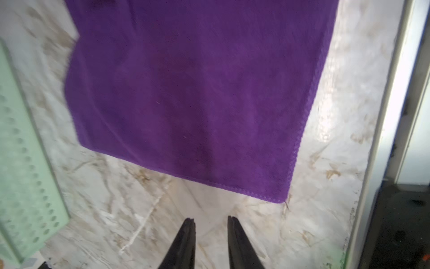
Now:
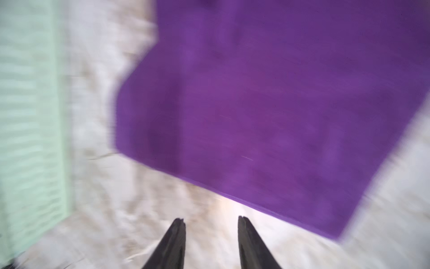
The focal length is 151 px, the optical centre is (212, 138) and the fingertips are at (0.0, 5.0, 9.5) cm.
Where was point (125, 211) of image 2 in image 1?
[106, 211]
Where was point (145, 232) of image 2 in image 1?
[125, 226]
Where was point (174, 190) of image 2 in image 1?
[133, 186]
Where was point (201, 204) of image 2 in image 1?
[155, 194]
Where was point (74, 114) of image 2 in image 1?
[45, 139]
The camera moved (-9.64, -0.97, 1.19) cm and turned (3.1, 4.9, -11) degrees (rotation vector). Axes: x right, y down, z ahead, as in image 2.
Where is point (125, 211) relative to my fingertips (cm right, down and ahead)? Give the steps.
Same point in image 1: (106, 211)
Lens distortion: small
Without the rotation = (106, 211) rotated by (-3.1, -4.9, 11) degrees = (68, 202)
Parallax in x = 68 - 125 = -57 px
Pixels from centre = 68 - 212 = -144 px
Depth = (focal length × move right - pixels from centre × move ahead) / parallax = (151 × (-9.64) - (-144) × 1.19) / (-57) = (-1455.64 - (-171.36)) / (-57) = -1284.28 / (-57) = 22.5 cm
Right of the camera ≈ -13.0 cm
Down from the camera ≈ 10.3 cm
From the fingertips = (right, down, depth) - fingertips = (-13.0, 10.3, 22.5) - (0.0, 5.0, 9.5) = (-13.0, 5.3, 13.0) cm
Between the fingers? no
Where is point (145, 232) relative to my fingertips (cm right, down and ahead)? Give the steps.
Same point in image 1: (125, 226)
Lens distortion: small
Without the rotation = (125, 226) rotated by (-3.1, -4.9, 11) degrees = (86, 222)
Parallax in x = 86 - 145 = -59 px
Pixels from centre = 86 - 212 = -126 px
Depth = (focal length × move right - pixels from centre × move ahead) / parallax = (151 × (-9.64) - (-126) × 1.19) / (-59) = (-1455.64 - (-149.94)) / (-59) = -1305.7 / (-59) = 22.1 cm
Right of the camera ≈ -9.9 cm
Down from the camera ≈ 12.9 cm
From the fingertips = (right, down, depth) - fingertips = (-9.9, 12.9, 22.1) - (0.0, 5.0, 9.5) = (-9.9, 7.9, 12.6) cm
Between the fingers? no
